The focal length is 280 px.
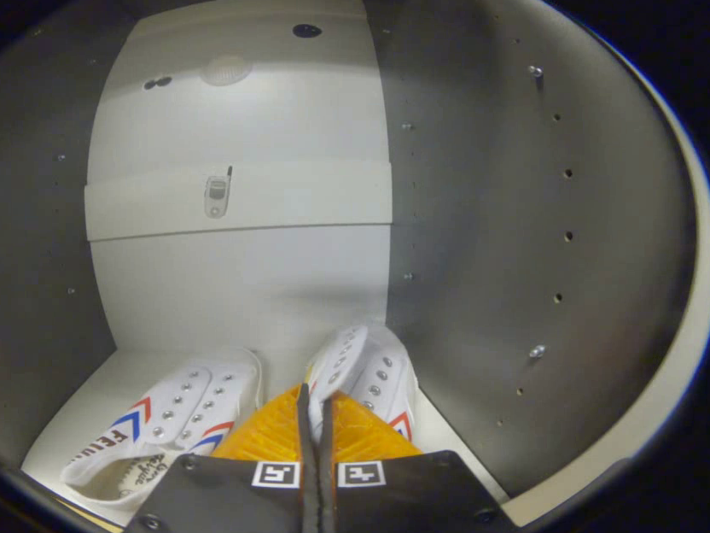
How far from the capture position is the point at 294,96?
0.779ft

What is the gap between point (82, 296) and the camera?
0.631 ft

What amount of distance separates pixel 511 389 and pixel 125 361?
1.196 ft

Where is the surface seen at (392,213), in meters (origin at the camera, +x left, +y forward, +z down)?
(-0.039, 0.275, -0.061)

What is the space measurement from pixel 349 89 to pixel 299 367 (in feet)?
1.140

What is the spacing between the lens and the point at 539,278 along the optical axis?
0.104 metres

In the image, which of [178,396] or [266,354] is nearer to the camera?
[178,396]

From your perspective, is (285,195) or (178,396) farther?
(285,195)

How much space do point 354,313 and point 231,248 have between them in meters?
0.154

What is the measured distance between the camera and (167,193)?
0.227m

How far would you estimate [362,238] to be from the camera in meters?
0.289

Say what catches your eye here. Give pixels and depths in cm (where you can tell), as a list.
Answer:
- bottom board (85, 409)
- shelf (238, 200): 24.9 cm
- white shoe cabinet (244, 290): 27.2 cm

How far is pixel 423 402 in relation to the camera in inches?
7.56

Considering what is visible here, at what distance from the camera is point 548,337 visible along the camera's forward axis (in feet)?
0.315

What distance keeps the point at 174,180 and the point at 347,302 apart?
0.237m

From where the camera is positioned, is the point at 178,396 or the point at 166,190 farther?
the point at 166,190

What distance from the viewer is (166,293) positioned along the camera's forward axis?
0.822 ft

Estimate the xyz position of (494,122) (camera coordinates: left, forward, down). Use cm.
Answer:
(-7.7, 11.6, -8.7)
